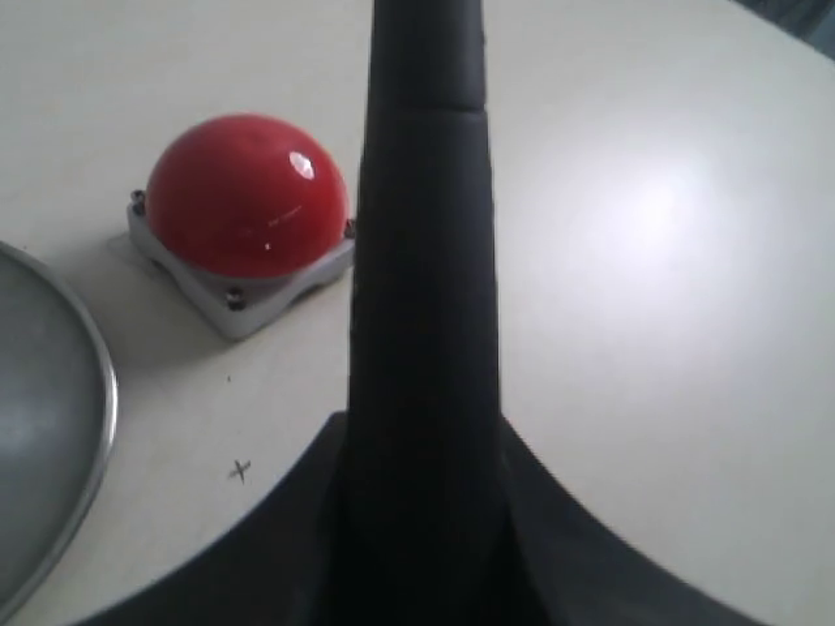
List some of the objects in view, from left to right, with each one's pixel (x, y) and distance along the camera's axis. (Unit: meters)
1. gray metal bowl: [59, 386], 0.263 m
2. red dome push button: [247, 214], 0.276 m

